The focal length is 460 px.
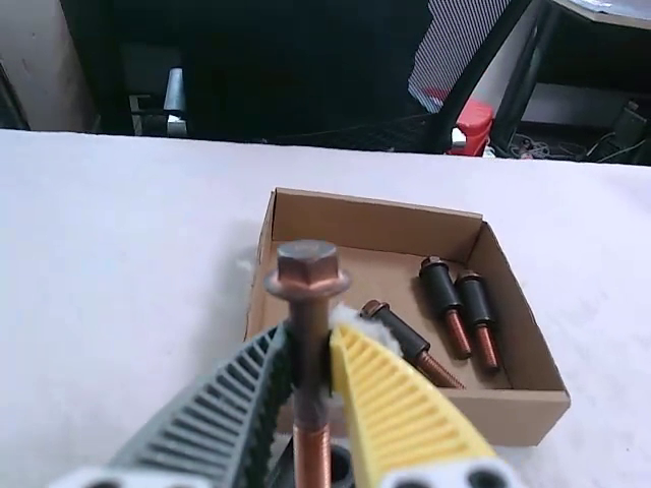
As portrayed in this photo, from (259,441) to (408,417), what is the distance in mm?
29

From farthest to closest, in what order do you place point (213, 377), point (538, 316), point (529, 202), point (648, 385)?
point (529, 202) → point (538, 316) → point (648, 385) → point (213, 377)

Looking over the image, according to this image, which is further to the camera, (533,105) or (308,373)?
(533,105)

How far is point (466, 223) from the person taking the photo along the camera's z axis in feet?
1.11

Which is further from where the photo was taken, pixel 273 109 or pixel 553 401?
pixel 273 109

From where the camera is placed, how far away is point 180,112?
2.568ft

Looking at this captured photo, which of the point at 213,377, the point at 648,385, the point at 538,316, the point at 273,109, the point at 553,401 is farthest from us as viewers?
the point at 273,109

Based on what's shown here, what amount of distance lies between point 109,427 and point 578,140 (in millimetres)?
2491

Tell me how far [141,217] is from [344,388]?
31.2 cm

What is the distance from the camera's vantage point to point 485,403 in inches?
8.59

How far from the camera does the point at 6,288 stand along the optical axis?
0.966 ft

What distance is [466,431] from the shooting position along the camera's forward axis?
0.08 metres

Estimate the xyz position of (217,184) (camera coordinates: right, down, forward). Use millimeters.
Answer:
(-101, -56, 424)

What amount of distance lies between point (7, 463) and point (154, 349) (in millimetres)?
86

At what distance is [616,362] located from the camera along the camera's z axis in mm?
308

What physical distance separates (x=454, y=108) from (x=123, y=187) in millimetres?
586

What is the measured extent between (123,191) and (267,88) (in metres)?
0.35

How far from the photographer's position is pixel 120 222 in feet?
1.19

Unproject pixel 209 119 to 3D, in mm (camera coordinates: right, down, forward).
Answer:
(-183, -196, 716)

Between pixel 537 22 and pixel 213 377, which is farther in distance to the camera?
pixel 537 22

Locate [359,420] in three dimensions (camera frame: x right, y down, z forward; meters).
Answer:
(0.006, 0.034, 0.090)

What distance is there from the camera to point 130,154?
44.8cm

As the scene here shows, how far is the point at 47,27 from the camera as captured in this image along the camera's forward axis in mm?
1160
